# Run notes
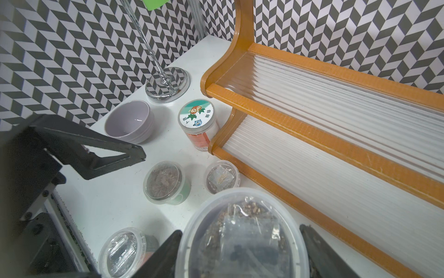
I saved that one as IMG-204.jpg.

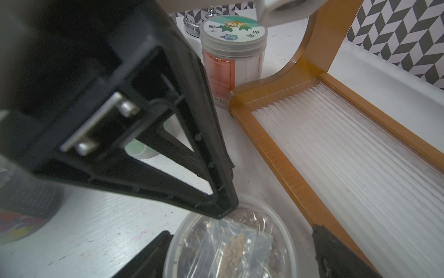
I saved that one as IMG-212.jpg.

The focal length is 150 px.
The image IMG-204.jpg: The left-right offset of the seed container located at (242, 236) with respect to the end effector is 0.2 cm to the right.
